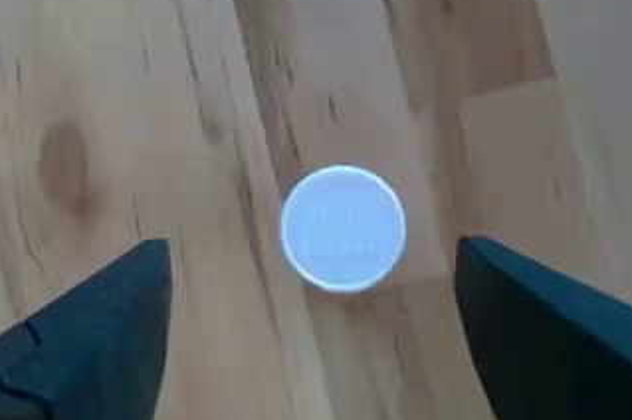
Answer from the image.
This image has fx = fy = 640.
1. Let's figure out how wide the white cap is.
Roughly 1.0 in.
